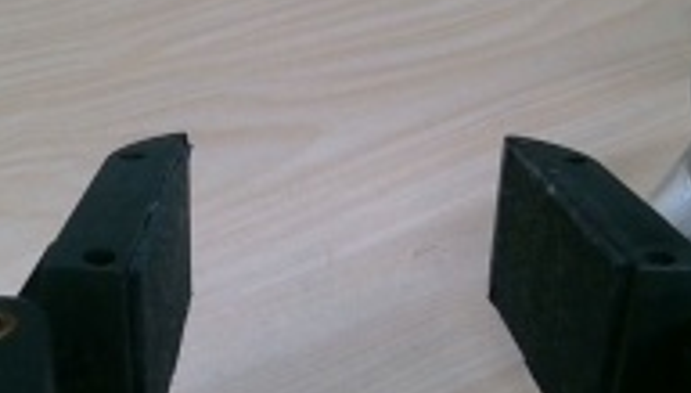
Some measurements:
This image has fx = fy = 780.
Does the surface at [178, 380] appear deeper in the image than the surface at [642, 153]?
no
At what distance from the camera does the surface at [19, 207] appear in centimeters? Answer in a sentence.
It's 23.8 centimeters away.
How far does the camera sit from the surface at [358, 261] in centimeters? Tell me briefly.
Looks like 24.9 centimeters.
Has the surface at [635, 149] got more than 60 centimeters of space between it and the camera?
no
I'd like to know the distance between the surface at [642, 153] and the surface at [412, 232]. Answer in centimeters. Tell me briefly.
About 10.6 centimeters, straight-line.
